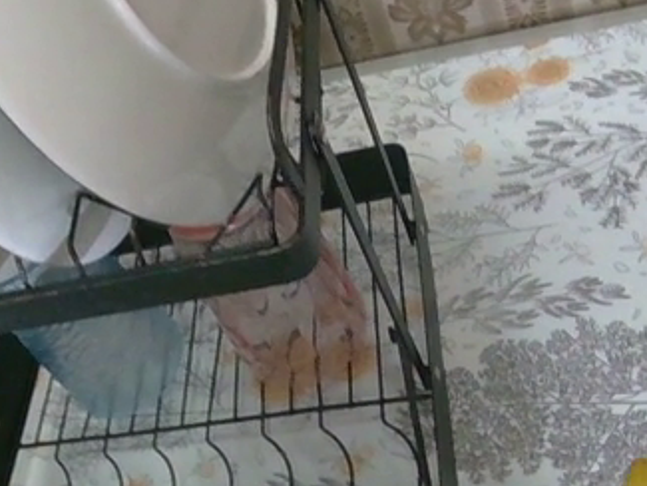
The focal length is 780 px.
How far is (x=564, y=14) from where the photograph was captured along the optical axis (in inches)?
25.24

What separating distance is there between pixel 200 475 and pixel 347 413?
0.320ft

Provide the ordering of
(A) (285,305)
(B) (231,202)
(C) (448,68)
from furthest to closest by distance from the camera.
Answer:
1. (C) (448,68)
2. (A) (285,305)
3. (B) (231,202)

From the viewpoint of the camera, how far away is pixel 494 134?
1.867 ft

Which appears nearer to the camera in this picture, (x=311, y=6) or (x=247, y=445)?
(x=311, y=6)

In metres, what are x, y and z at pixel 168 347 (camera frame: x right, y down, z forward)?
(-0.099, 0.066, 0.490)

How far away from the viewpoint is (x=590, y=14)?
0.636 meters

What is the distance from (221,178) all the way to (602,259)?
294mm

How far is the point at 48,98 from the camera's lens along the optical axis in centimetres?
20.9

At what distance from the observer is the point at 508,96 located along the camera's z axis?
0.587 metres

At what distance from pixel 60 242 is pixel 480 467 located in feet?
0.891

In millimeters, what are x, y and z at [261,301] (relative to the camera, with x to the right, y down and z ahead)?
(-35, 32, 433)

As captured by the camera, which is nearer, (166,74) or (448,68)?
(166,74)

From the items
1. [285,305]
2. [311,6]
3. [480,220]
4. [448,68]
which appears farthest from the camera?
[448,68]

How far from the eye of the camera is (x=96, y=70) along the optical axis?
218mm

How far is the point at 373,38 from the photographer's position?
673mm

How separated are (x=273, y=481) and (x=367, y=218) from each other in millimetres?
182

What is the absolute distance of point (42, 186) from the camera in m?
0.244

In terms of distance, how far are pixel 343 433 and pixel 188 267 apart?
251 mm

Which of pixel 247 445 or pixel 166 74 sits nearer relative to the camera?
pixel 166 74

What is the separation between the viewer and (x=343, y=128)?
621mm

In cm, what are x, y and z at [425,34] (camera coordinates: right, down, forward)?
(8.5, -17.6, 66.5)

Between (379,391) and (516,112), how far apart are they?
0.234 m
